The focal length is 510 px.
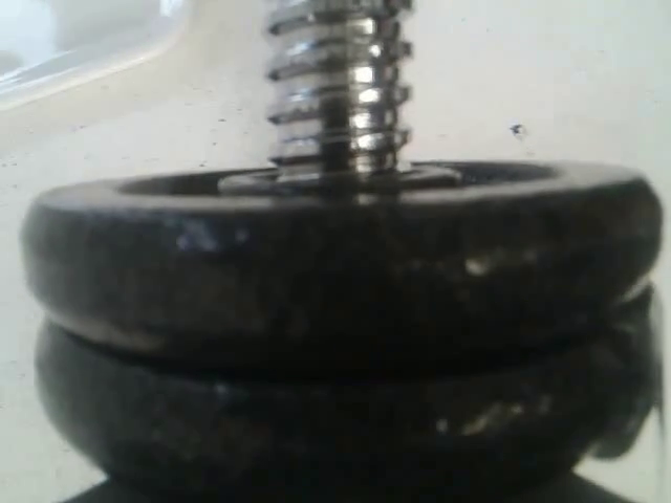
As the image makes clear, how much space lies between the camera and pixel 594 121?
0.176 meters

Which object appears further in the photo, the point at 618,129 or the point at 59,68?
the point at 59,68

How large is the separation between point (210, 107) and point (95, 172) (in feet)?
0.163

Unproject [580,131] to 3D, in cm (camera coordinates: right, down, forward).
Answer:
(8.3, -3.3, 17.6)

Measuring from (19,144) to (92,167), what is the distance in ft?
0.108

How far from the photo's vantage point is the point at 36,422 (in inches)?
7.29

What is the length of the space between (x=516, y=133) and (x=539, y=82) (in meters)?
0.020

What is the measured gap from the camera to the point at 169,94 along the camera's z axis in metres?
0.198

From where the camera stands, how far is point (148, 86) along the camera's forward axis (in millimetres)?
200

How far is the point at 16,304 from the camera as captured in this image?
19.3cm

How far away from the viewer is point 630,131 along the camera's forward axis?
0.569 ft

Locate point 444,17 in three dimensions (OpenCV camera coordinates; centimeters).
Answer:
(4.0, -7.7, 19.0)

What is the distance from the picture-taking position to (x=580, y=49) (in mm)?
180

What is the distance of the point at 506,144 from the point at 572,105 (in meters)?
0.025

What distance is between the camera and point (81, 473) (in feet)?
0.593

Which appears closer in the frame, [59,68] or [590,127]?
[590,127]
